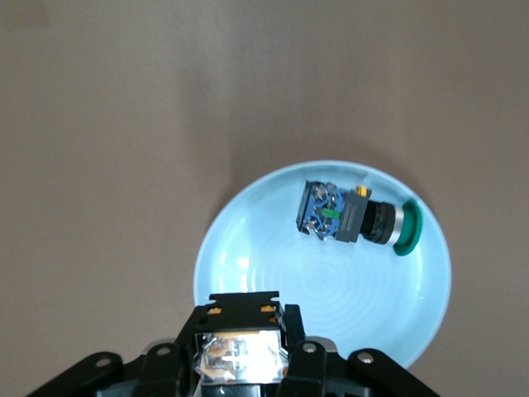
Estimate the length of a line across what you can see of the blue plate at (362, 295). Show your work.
True size ≈ 17.5 cm
Opposite edges: (220, 212), (448, 295)
Size in the image = √((448 − 220)² + (295 − 212)²) = 243 px
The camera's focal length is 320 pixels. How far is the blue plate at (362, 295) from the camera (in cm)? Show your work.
Distance = focal length × true size / size in the image = 320 × 17.5 / 243 = 23.0 cm
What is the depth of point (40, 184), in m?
0.228
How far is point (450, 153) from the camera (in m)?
0.230
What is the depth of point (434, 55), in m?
0.217
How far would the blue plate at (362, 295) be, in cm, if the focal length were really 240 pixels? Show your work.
Distance = focal length × true size / size in the image = 240 × 17.5 / 243 = 17.3 cm
